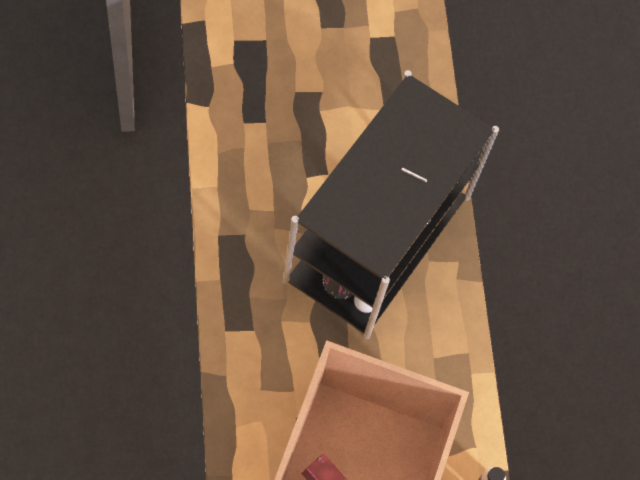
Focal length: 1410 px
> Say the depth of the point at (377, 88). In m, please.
2.87
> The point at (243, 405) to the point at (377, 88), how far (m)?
0.72
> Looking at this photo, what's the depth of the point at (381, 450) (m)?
2.58
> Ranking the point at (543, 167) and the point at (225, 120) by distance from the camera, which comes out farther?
point at (543, 167)
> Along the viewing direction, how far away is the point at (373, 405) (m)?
2.61
